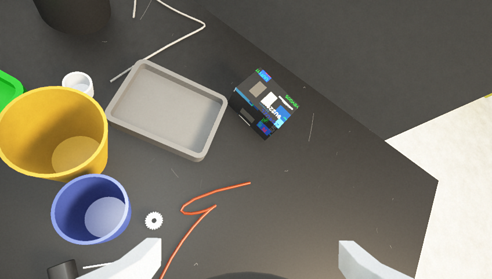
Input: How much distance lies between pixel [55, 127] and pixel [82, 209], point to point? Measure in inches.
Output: 3.8
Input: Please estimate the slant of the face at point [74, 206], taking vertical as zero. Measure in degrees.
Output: 3
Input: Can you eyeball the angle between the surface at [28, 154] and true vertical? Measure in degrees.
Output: 8
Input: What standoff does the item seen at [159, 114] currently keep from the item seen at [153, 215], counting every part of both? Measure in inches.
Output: 3.1
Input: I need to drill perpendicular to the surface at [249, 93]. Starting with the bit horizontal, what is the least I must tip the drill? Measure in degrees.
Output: 89
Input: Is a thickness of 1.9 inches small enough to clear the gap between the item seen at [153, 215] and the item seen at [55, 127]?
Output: yes
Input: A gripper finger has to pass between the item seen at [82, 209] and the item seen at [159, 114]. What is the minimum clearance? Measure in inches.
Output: 2.9
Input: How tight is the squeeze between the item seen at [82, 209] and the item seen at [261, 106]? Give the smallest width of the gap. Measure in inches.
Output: 7.5
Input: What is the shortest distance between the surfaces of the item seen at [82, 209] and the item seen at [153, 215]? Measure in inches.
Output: 0.7
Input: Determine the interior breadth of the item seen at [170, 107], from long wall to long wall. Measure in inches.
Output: 3.5
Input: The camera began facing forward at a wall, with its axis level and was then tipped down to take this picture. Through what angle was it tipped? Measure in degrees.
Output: 64
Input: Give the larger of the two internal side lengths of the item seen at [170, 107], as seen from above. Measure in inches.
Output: 4.9
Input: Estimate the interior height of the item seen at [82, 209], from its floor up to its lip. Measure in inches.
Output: 3.6
